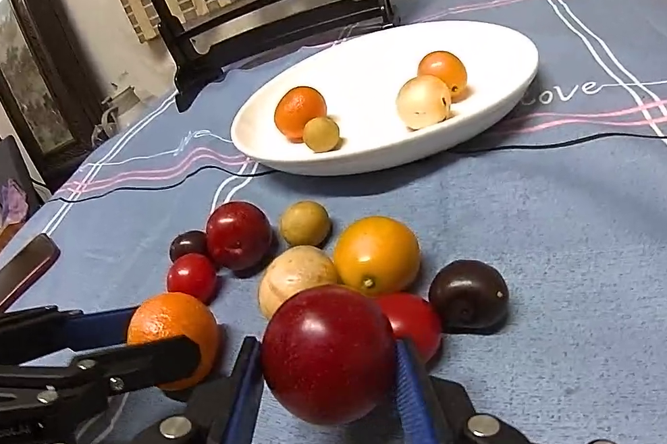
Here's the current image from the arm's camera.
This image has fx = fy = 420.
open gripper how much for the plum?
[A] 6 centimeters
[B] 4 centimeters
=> B
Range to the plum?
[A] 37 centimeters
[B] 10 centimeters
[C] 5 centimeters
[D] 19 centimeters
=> B
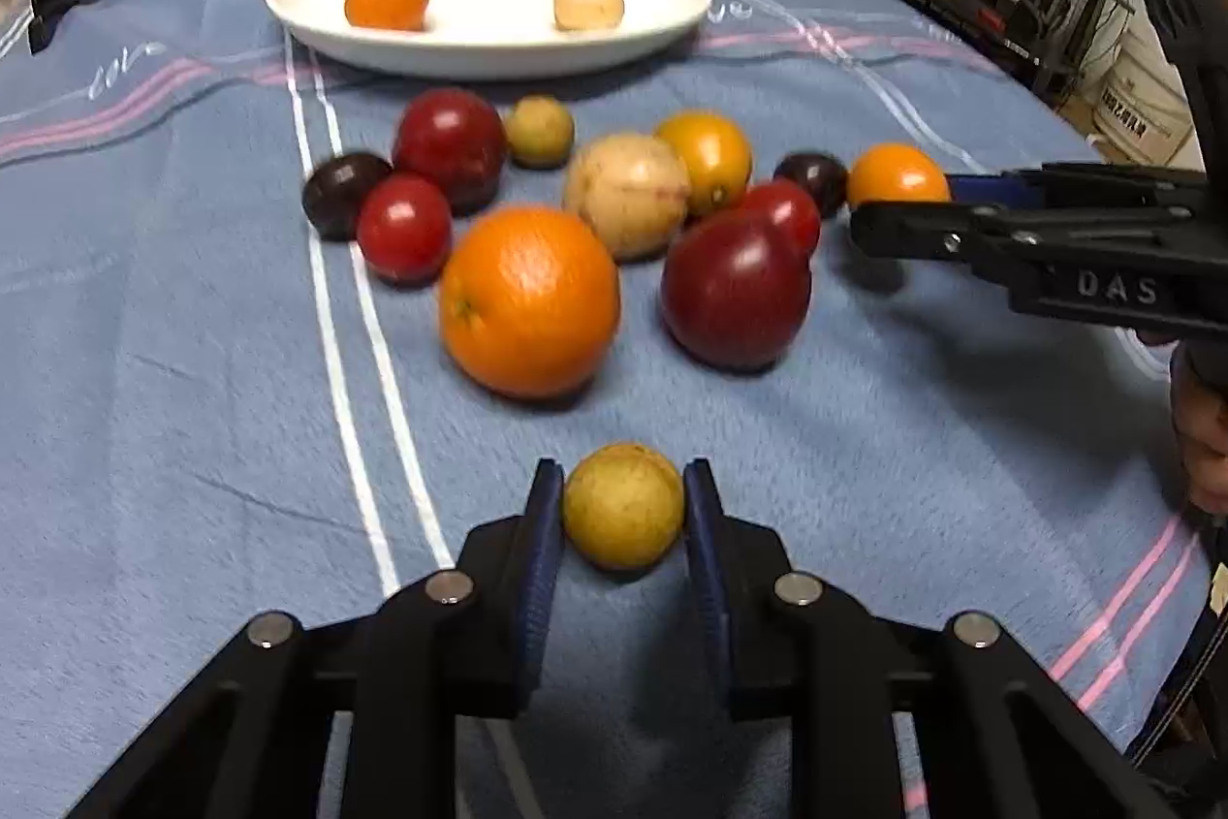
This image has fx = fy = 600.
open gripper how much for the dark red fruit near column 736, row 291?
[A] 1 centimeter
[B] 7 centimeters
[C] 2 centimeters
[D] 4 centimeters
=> D
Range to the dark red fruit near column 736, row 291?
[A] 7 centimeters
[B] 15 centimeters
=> B
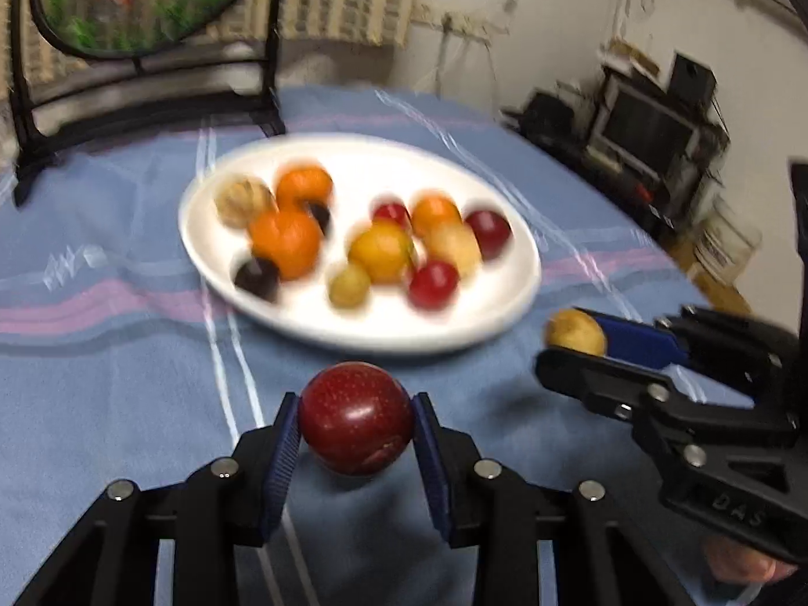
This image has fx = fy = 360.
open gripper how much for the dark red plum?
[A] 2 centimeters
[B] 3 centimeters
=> B
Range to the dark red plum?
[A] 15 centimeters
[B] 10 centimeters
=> B
